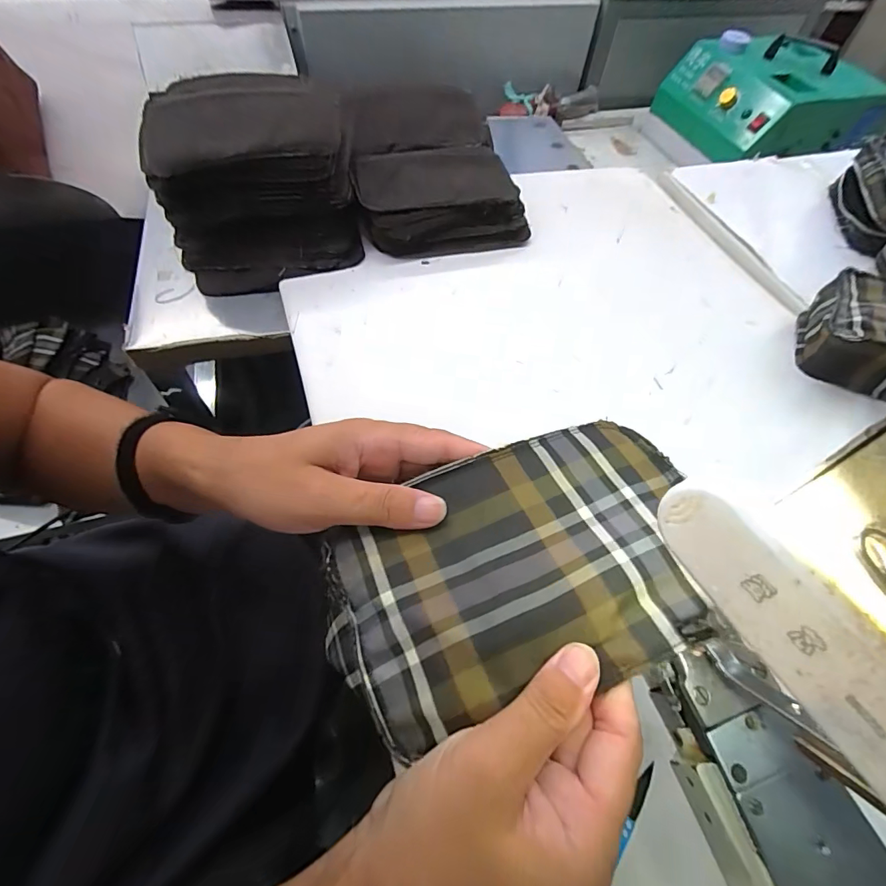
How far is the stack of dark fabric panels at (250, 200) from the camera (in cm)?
49.0
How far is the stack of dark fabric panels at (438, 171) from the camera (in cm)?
58.5
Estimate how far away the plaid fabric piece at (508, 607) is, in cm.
22.7
